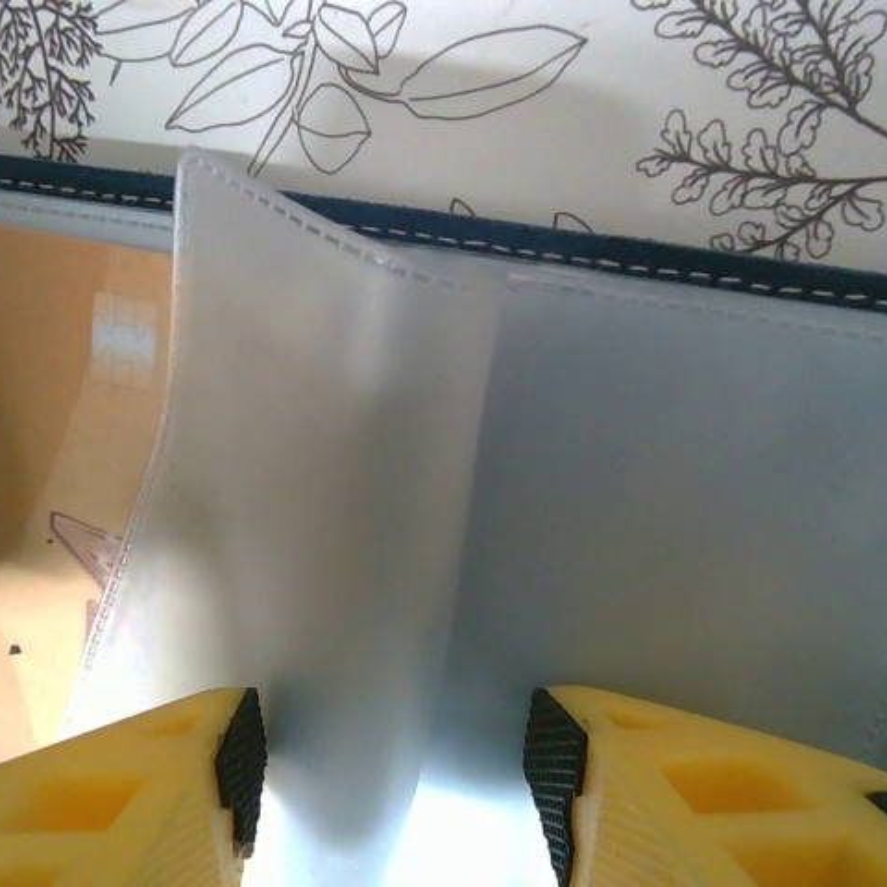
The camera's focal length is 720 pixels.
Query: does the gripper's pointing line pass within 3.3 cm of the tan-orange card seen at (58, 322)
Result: nope
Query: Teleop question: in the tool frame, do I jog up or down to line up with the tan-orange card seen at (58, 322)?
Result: Up.
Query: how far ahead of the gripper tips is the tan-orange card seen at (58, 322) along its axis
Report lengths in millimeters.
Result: 18 mm.
